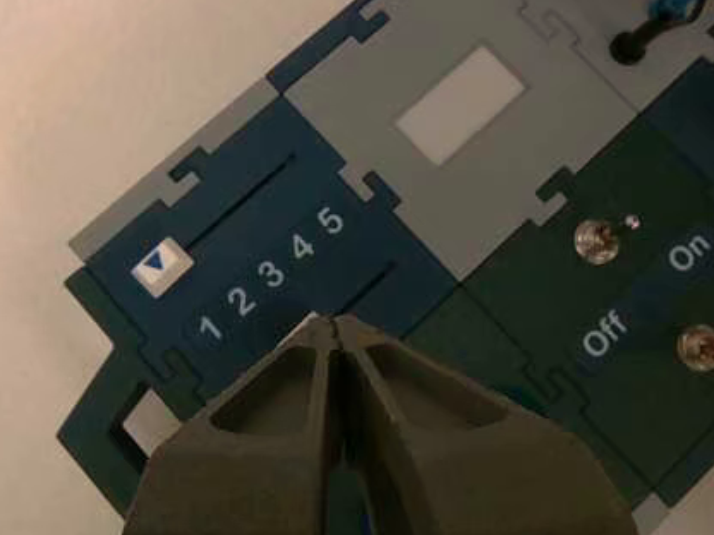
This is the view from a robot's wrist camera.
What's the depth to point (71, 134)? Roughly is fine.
Estimated at 15 inches.
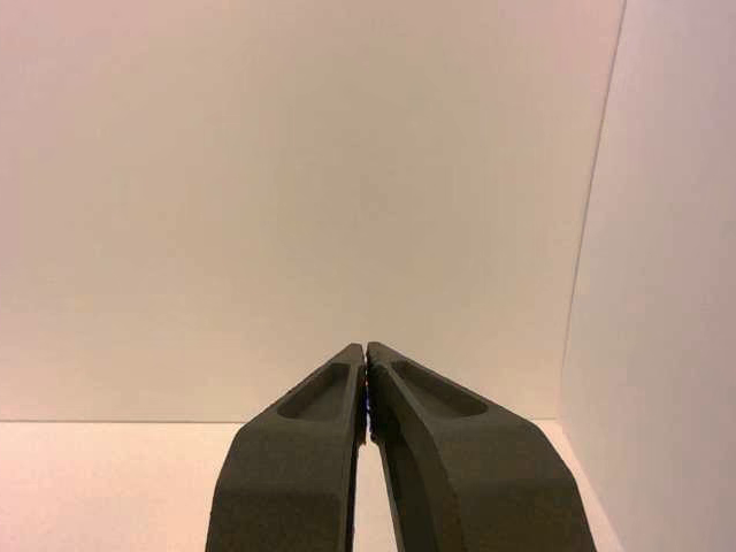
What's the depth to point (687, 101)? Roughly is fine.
Estimated at 15 inches.
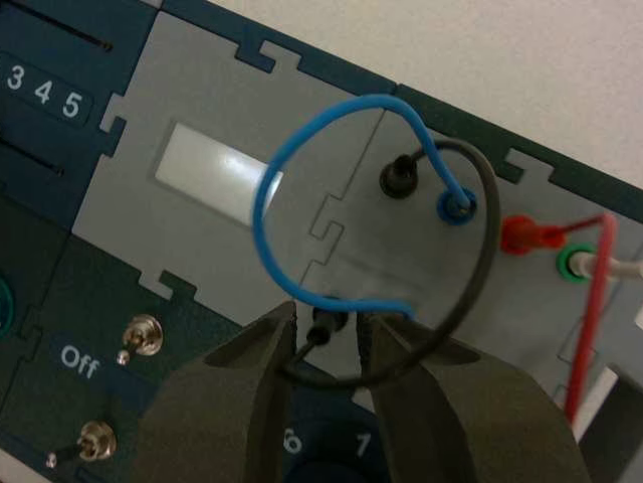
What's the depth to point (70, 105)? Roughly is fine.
Estimated at 7 inches.
